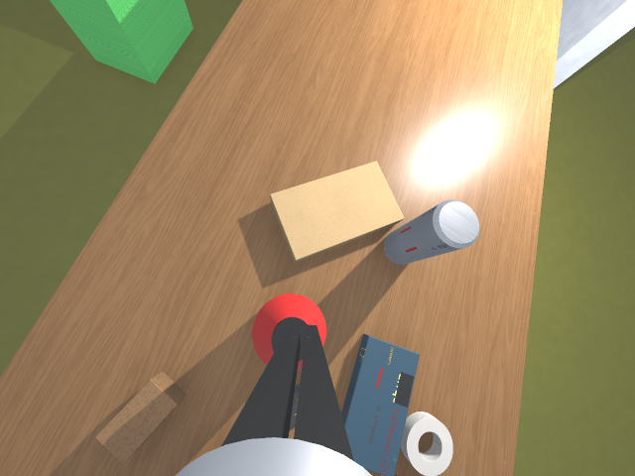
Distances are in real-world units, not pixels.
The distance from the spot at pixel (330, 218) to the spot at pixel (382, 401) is 24.0 centimetres.
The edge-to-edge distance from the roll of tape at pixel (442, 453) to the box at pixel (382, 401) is 0.9 centimetres.
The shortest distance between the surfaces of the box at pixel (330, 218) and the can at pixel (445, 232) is 0.9 centimetres.
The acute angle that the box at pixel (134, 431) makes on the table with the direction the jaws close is 49 deg.
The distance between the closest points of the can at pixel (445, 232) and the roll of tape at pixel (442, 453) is 19.7 centimetres.
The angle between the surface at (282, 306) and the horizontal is 58 deg.
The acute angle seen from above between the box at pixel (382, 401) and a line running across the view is 71 deg.
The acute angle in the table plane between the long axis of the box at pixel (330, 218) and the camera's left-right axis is 22 deg.
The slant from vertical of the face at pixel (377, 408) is 90 deg.
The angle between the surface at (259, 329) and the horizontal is 58 deg.
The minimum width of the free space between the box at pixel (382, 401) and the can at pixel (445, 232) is 11.1 centimetres.
